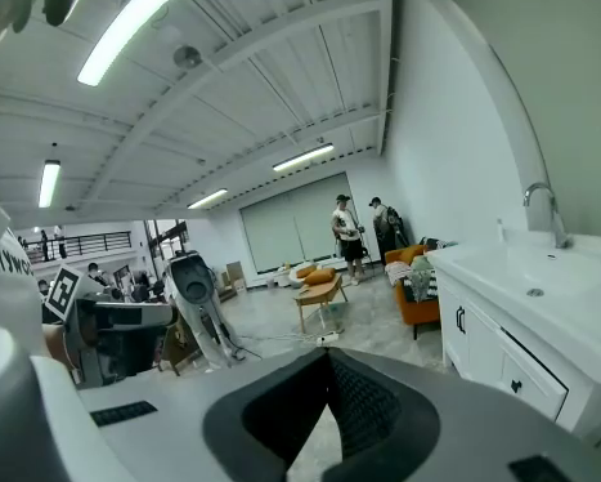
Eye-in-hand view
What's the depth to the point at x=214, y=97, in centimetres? 190.0 cm
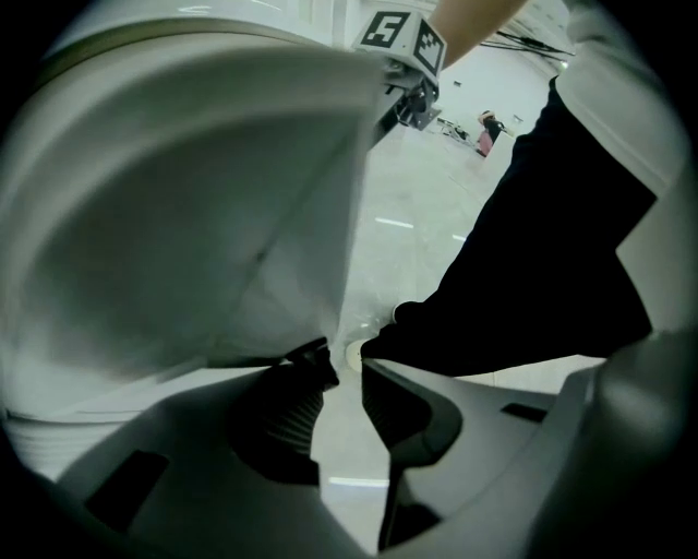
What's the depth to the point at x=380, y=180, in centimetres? 107.8 cm
